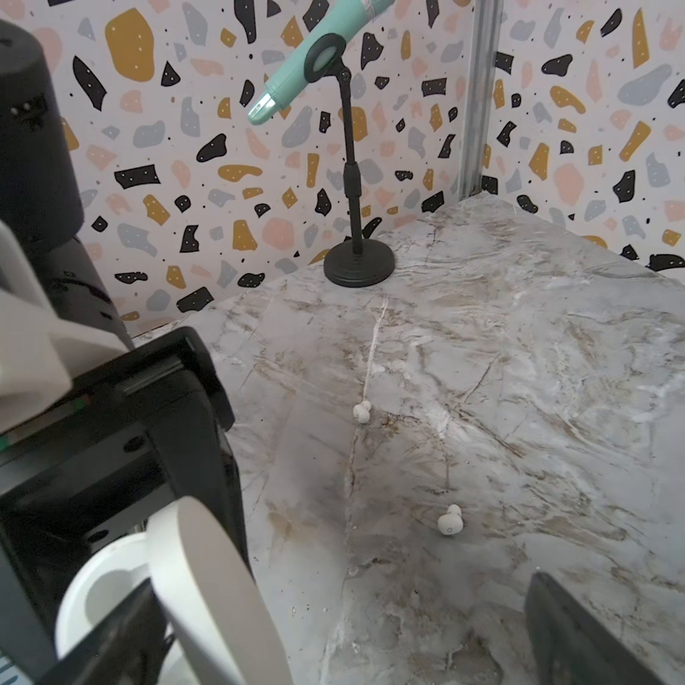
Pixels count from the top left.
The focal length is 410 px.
What's the lateral misalignment of the white earbuds at (x=448, y=520) relative to the jaws? Tell me briefly. Approximately 0.086 m right.
